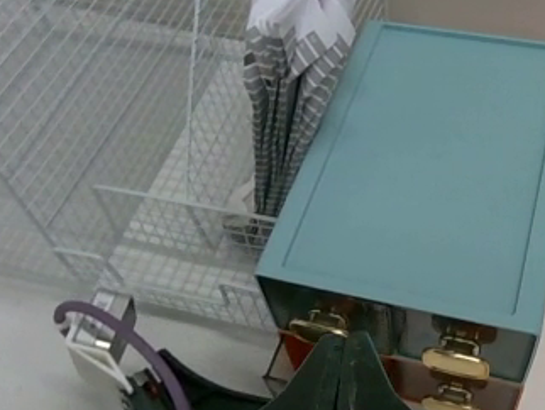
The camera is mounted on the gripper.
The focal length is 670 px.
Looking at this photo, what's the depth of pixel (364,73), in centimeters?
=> 47.4
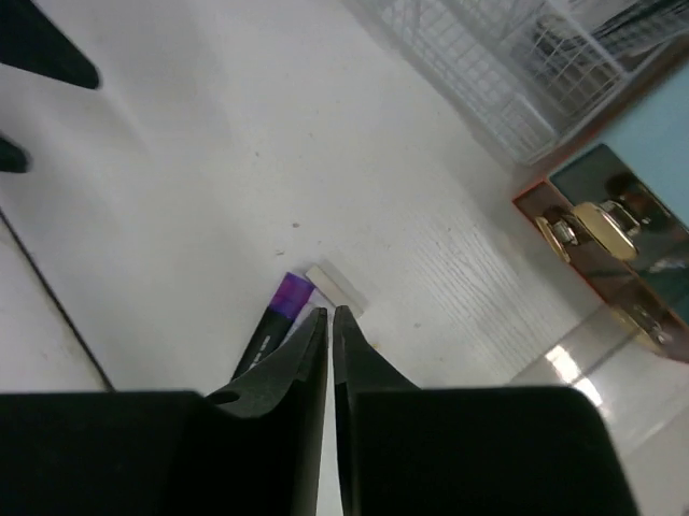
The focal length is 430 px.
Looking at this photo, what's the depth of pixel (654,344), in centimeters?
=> 28.6
